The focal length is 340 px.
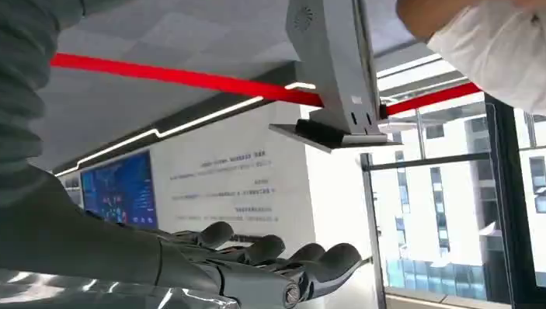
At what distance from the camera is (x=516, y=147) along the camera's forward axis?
286.6 centimetres

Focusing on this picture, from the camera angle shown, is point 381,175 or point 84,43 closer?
point 84,43

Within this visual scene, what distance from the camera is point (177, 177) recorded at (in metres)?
4.864

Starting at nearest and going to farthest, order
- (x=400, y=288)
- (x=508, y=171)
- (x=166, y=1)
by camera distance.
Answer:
(x=166, y=1) → (x=508, y=171) → (x=400, y=288)

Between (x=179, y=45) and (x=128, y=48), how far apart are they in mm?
382

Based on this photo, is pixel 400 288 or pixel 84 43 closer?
pixel 84 43

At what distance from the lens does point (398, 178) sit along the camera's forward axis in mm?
3792

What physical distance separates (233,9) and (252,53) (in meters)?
0.777

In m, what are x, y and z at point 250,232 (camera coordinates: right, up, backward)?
(-0.264, -0.912, -3.874)

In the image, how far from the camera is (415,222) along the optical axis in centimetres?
368.2

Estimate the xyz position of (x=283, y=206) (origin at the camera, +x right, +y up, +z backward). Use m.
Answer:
(0.113, -0.559, -3.547)

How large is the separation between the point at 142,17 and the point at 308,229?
2338 mm

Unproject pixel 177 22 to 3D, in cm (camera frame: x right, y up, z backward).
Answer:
(-65.0, 89.8, -230.6)

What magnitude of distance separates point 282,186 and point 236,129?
94.7 cm

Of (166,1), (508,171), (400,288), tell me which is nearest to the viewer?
(166,1)

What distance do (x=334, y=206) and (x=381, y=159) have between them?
2.876ft

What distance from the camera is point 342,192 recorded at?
3.653 metres

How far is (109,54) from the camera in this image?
260.3 centimetres

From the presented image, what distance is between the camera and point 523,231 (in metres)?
2.838

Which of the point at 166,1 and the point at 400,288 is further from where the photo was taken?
the point at 400,288

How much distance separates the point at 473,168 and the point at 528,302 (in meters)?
1.264

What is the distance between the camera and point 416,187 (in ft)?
12.053

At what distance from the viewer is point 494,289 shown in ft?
10.619
